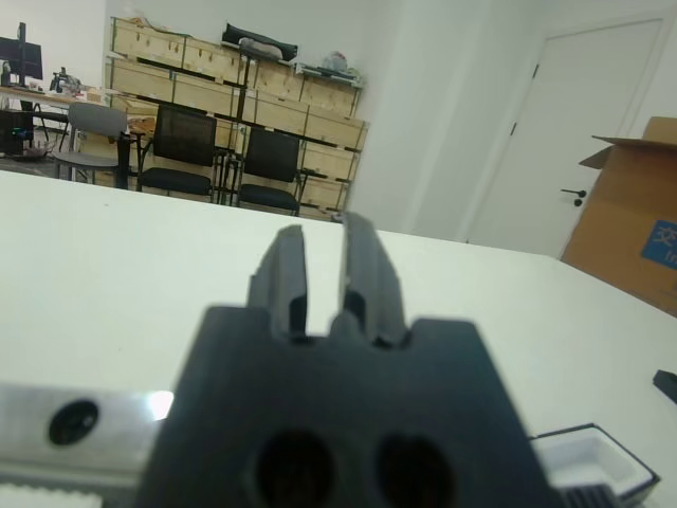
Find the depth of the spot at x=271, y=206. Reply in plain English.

The spot at x=271, y=206 sits about 2.36 metres away.

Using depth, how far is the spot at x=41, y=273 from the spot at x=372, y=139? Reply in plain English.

About 2.63 metres apart.

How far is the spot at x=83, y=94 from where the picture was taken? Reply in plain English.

About 2.77 metres from the camera.

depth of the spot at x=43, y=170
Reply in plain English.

I'd say 2.44 metres.

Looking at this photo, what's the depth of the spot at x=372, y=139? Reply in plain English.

Roughly 2.61 metres.

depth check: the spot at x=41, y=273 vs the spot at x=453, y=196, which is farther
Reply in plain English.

That's the spot at x=453, y=196.

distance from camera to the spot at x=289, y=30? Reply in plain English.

Looks like 2.74 metres.

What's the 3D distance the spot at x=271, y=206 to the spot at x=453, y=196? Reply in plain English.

Roughly 1.66 metres in a straight line.

